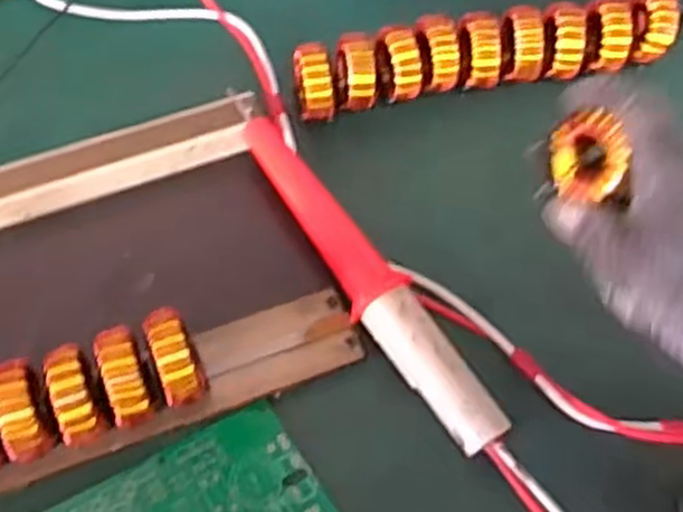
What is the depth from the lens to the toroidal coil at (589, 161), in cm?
42.8
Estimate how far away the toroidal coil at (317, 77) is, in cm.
56.7
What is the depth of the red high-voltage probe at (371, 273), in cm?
49.3
